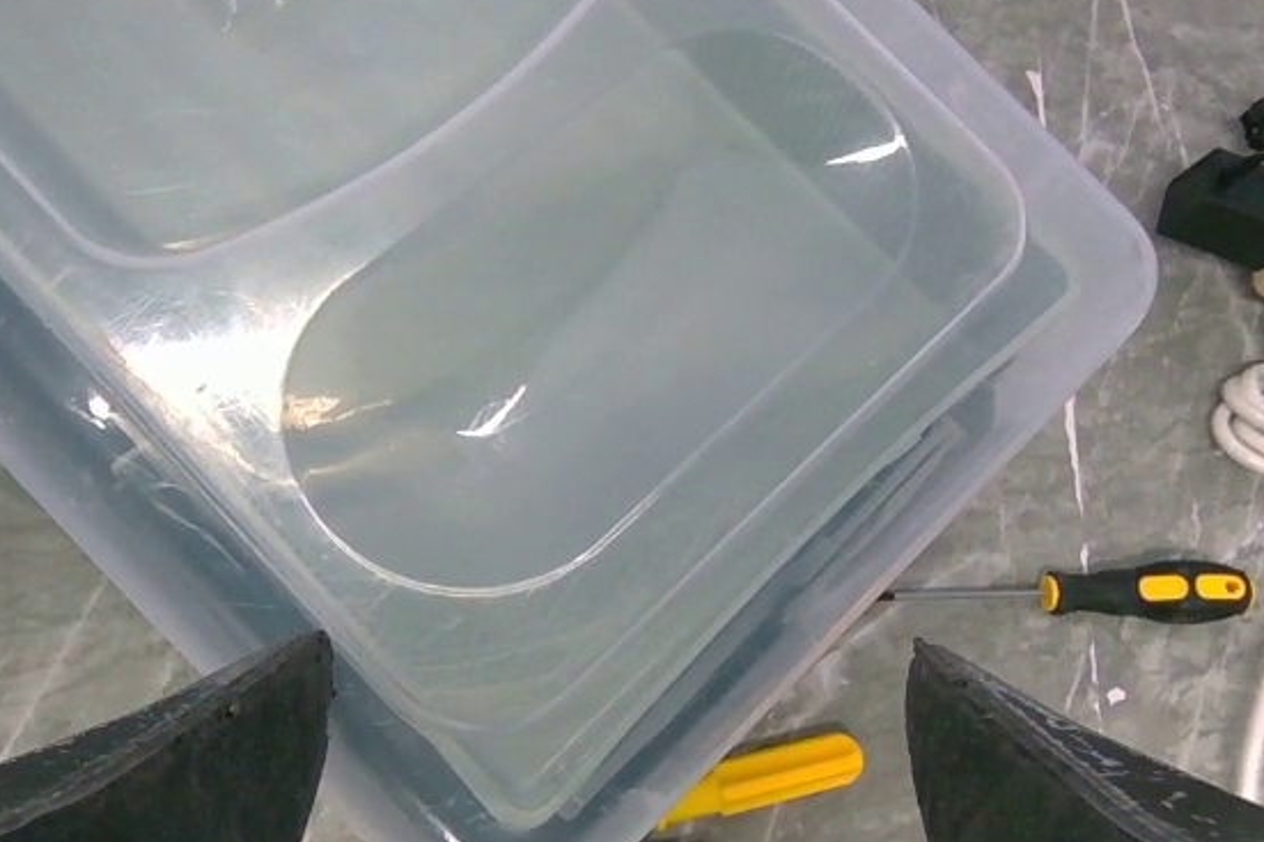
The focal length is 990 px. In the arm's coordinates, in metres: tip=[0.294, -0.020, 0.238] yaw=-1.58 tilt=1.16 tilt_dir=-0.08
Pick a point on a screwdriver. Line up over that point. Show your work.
Screwdriver: at (1182, 593)
Where the gripper would land: (605, 669)
Offset right in the picture: about 0.243 m
Offset up in the picture: about 0.061 m
Picture right, in the arm's axes = (cos(yaw), sin(yaw)) = (cos(-1.58), sin(-1.58)) = (-0.009, -1.000)
Picture up, in the arm's axes = (-sin(yaw), cos(yaw)) = (1.000, -0.009)
Move = offset right * picture right + offset up * picture up = 0.243 * (-0.009, -1.000) + 0.061 * (1.000, -0.009) = (0.059, -0.244) m
Target = tip + move = (0.294, -0.020) + (0.059, -0.244) = (0.353, -0.264) m
Distance to move = sqrt(0.059^2 + (-0.244)^2) = 0.251 m
Lined up before the move (within 0.02 m)? 0.251 >= 0.02, so no
